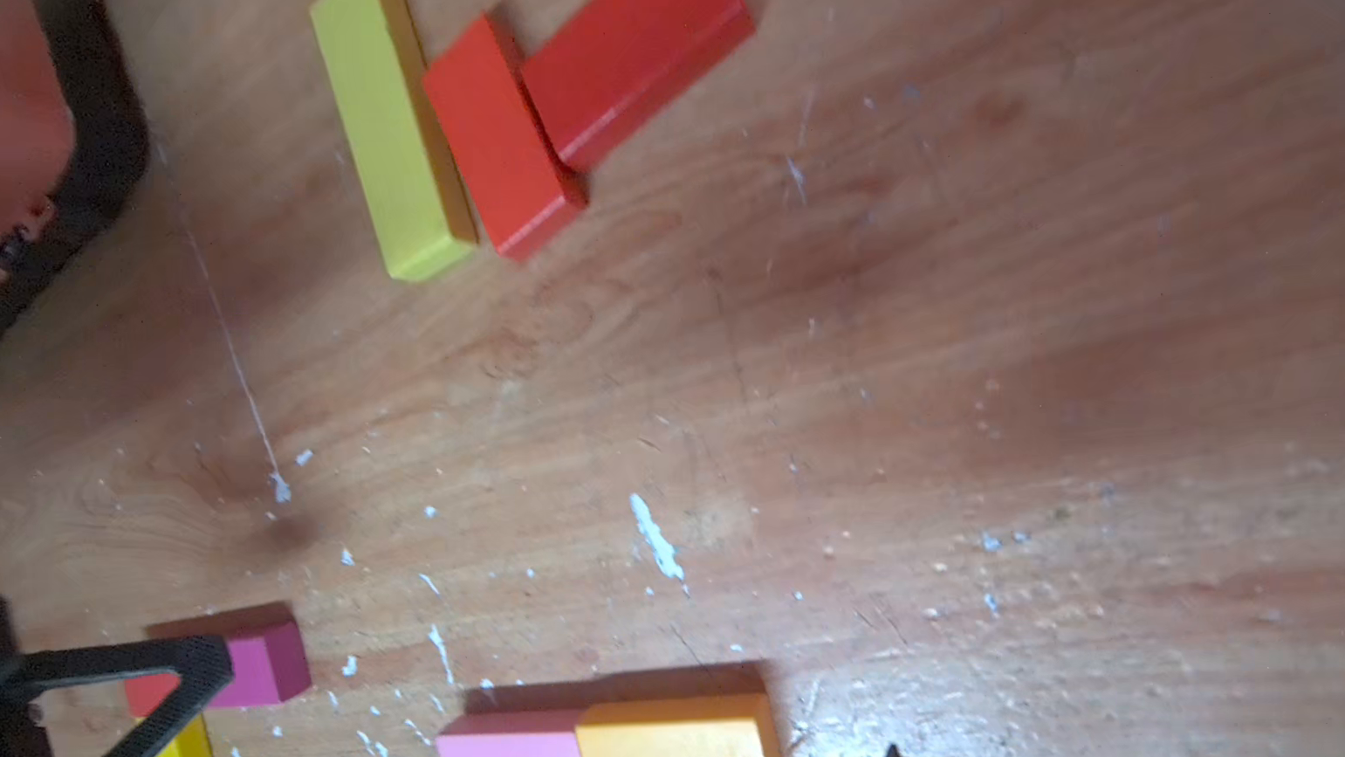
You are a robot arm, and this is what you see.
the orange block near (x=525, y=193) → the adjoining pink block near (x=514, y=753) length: 169 mm.
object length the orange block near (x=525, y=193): 65 mm.
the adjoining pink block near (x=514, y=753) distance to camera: 200 mm.
